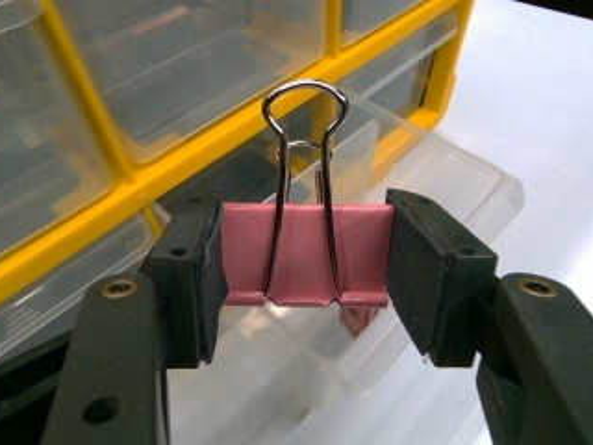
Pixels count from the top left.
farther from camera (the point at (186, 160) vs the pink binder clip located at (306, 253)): The point at (186, 160).
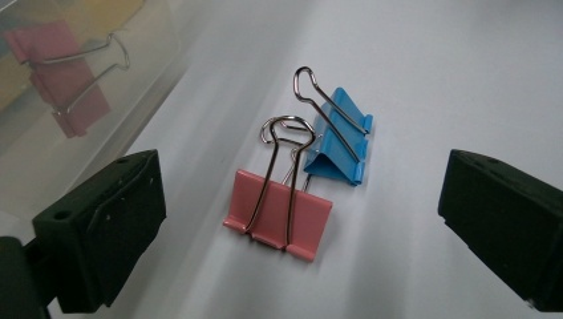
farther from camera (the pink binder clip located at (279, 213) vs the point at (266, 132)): The point at (266, 132).
